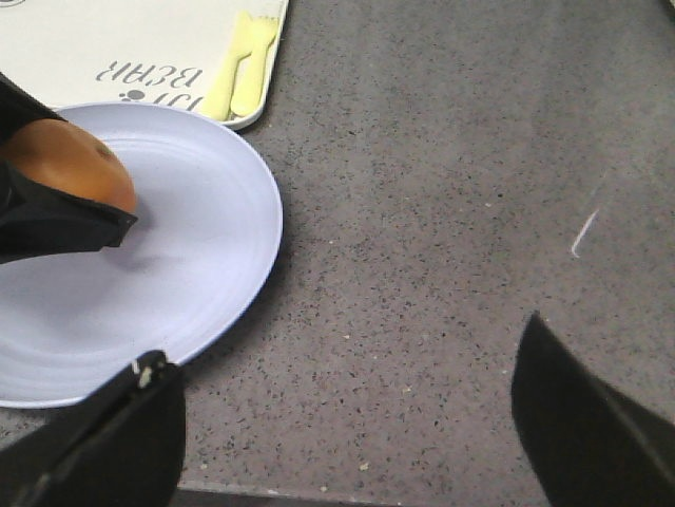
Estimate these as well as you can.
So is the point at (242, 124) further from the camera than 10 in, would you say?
Yep
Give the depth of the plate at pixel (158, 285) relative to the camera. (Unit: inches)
12.5 in
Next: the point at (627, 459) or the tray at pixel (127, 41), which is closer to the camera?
The point at (627, 459)
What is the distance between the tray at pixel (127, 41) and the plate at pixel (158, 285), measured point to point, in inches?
10.5 in
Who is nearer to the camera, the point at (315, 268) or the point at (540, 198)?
The point at (315, 268)
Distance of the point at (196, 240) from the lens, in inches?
13.4 in
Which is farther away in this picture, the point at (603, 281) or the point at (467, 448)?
The point at (603, 281)
